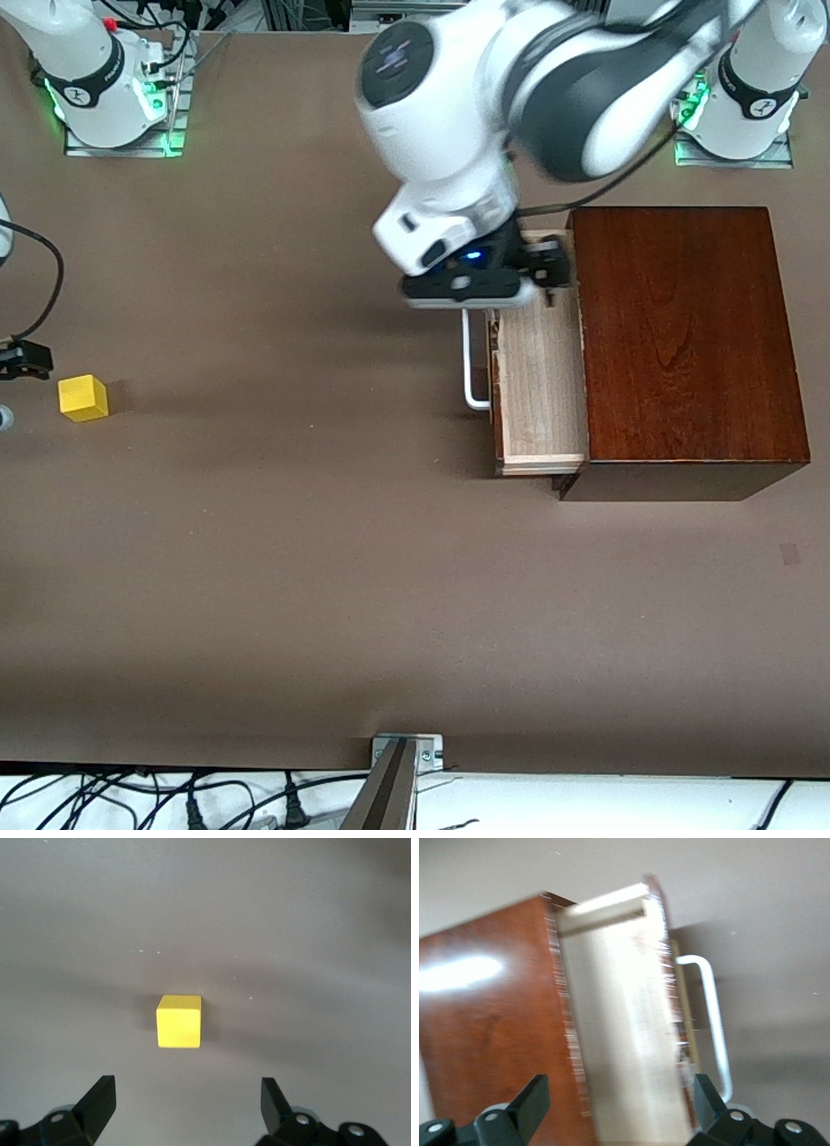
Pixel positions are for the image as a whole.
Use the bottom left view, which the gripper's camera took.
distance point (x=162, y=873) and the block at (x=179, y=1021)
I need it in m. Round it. 0.17 metres.
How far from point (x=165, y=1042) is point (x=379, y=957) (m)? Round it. 0.29 metres.
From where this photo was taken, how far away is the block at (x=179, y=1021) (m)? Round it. 0.28 metres.
